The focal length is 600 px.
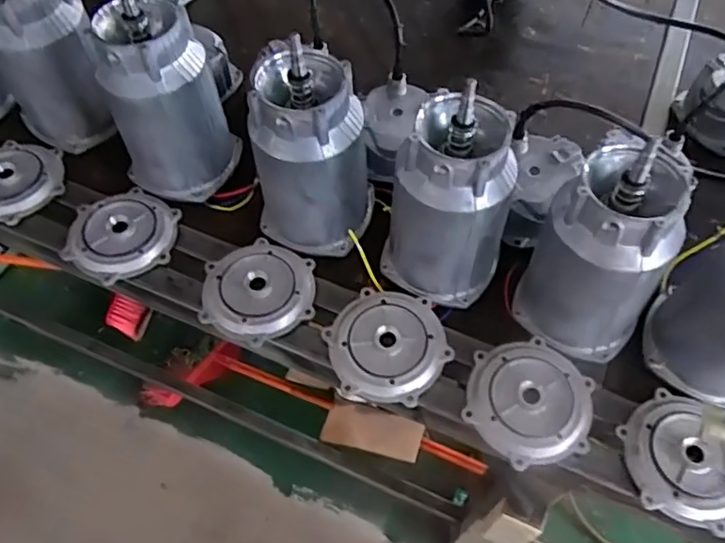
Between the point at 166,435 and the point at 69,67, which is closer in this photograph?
the point at 69,67

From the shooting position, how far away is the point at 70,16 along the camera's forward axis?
70.9cm

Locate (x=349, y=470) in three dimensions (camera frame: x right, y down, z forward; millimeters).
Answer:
(-26, 400, 1200)

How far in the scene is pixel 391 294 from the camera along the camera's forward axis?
677 mm

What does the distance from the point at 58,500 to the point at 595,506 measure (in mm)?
1227

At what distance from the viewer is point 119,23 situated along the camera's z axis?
25.43 inches

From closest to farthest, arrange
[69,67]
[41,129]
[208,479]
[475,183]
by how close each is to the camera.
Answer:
1. [475,183]
2. [69,67]
3. [41,129]
4. [208,479]

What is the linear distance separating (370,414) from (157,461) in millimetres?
534

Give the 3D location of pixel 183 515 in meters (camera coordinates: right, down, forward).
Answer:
(-0.411, 0.563, 1.383)

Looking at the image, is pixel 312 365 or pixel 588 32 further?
pixel 588 32

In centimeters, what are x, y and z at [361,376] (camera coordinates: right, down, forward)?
(-0.1, 11.1, 63.1)

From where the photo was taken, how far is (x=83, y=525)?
1.369m

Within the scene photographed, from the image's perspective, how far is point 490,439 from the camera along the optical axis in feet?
1.946

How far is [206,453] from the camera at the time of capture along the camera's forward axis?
142.1cm

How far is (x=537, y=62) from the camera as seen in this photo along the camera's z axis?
0.918 metres

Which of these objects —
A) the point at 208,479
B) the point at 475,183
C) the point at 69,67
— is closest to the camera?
the point at 475,183

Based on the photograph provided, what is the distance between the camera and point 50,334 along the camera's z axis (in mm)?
1340

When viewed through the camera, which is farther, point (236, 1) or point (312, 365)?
point (236, 1)

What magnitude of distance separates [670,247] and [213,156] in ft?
1.715

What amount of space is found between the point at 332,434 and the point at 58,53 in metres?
0.852

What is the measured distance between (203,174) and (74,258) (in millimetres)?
182

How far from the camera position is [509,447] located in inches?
23.22

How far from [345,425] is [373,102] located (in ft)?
2.398
